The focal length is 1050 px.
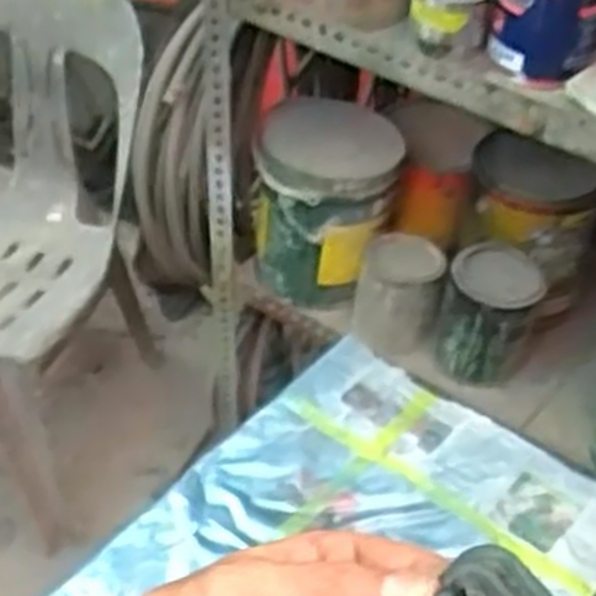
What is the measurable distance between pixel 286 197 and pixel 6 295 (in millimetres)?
528

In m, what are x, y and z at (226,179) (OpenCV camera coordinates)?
(-0.083, -0.136, 1.227)

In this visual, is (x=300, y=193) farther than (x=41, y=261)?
No

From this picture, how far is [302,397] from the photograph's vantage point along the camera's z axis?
1.078 meters

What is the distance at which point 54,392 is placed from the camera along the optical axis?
184.9 cm

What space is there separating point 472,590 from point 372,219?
0.940m

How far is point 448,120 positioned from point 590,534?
21.13 inches

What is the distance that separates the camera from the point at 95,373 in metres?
1.856

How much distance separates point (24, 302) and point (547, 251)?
0.738 metres

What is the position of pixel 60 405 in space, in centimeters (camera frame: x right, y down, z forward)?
(-41.5, 18.9, 180.6)

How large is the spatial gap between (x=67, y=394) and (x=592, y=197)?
1026 mm

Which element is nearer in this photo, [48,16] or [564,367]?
[564,367]

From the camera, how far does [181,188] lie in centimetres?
126.7

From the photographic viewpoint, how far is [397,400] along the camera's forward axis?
1060 millimetres

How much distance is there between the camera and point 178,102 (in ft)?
3.898

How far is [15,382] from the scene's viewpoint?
4.608 ft

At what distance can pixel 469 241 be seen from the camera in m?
1.209

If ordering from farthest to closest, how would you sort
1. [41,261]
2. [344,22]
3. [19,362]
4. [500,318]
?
[41,261], [19,362], [500,318], [344,22]

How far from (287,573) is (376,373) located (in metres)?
0.781

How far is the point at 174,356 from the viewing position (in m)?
1.891

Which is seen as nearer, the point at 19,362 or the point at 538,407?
the point at 538,407

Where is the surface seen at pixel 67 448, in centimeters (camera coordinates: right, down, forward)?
(-38.3, 25.0, 171.7)

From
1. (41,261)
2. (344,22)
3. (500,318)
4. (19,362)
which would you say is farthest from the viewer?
(41,261)
